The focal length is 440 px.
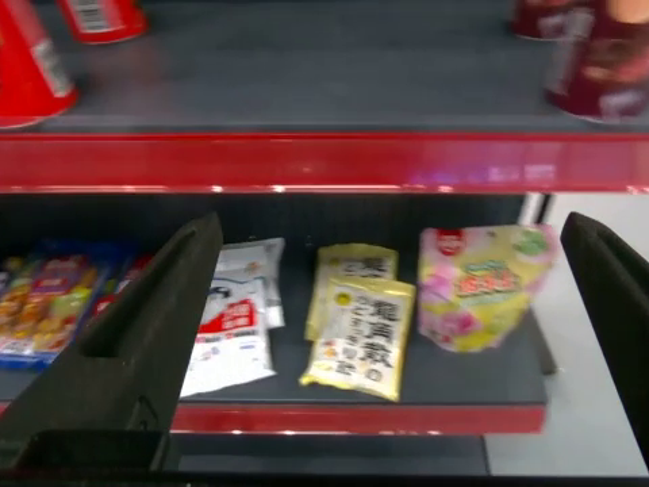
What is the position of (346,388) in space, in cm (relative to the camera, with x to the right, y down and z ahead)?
(3.2, 19.9, 60.7)

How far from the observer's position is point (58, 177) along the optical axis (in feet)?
1.049

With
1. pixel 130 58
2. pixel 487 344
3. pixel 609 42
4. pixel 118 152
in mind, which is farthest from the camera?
pixel 487 344

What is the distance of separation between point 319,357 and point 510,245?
29.6 centimetres

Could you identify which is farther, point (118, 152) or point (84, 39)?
point (84, 39)

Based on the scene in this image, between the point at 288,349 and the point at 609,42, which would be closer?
the point at 609,42

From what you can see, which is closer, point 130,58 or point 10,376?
point 130,58

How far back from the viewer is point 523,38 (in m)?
0.400

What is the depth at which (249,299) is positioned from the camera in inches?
26.61

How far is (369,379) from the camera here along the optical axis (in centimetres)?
60.0

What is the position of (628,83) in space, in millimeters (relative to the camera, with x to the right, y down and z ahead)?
(194, -102, 270)

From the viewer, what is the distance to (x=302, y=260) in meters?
0.776

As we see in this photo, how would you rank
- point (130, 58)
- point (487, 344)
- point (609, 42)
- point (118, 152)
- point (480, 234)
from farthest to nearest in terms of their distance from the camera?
point (487, 344) → point (480, 234) → point (130, 58) → point (118, 152) → point (609, 42)

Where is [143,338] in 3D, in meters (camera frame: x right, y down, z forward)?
(-0.033, 0.018, 0.086)

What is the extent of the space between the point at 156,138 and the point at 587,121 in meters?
0.290

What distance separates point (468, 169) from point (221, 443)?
890mm

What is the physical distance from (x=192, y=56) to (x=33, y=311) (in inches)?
20.30

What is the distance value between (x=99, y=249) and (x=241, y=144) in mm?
597

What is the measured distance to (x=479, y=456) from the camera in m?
0.925

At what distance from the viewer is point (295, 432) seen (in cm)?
62.2

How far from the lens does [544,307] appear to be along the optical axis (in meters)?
1.295

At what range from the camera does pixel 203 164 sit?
308 mm

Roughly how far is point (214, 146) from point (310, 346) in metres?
0.422
